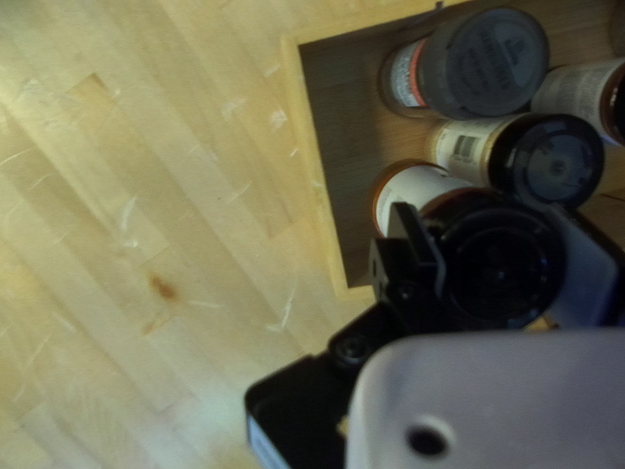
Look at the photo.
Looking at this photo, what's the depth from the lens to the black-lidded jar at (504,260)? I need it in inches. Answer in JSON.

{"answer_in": 5.5}

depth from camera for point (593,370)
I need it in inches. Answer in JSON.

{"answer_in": 3.3}

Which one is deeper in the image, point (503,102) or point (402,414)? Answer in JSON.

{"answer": "point (503,102)"}

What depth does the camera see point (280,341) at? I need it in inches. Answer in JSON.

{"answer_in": 13.0}

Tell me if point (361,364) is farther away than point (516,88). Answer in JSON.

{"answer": false}

